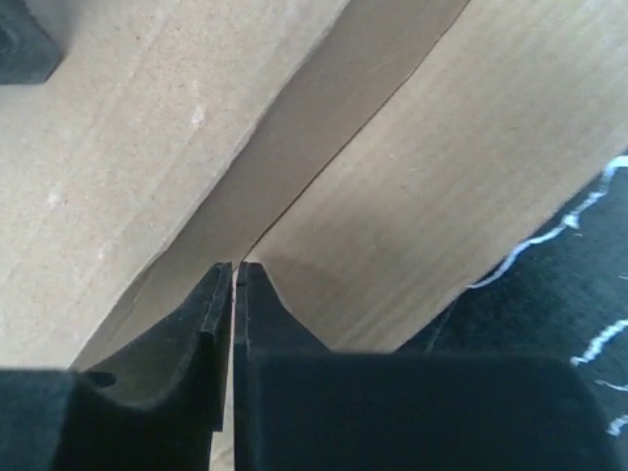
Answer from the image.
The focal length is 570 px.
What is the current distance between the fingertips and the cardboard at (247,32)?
6.7 centimetres
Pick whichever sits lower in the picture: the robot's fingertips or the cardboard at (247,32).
the robot's fingertips
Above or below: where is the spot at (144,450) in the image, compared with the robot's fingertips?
below
